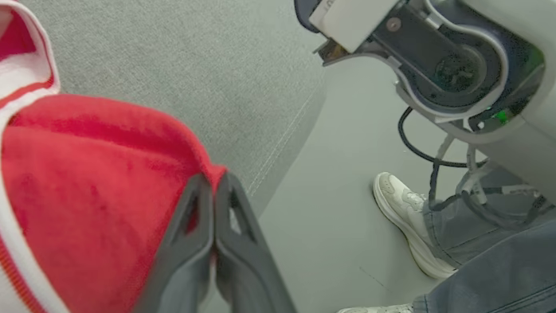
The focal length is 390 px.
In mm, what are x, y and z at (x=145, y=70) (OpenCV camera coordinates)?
(-97, -64, 277)

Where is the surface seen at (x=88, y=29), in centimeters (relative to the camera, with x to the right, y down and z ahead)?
(-13.4, -9.2, 25.8)

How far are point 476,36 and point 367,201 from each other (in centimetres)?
89.1

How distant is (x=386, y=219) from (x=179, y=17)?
81.1cm

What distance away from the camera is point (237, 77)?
13.84 inches

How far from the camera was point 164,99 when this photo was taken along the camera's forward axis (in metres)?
0.273

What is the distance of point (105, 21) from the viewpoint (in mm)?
276

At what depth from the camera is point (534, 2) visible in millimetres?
145

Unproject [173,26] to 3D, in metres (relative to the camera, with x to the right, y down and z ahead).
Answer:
(-0.091, -0.115, 0.332)

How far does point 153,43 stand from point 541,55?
24.7cm

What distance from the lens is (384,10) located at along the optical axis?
0.140 meters

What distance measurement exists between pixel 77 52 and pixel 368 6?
0.617ft

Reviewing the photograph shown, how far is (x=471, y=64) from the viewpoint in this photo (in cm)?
15.4

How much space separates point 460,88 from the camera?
159 mm

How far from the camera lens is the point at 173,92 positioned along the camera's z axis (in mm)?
285

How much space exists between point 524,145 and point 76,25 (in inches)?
10.30

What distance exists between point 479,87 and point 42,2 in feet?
0.849

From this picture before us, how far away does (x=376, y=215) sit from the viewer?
1000 millimetres
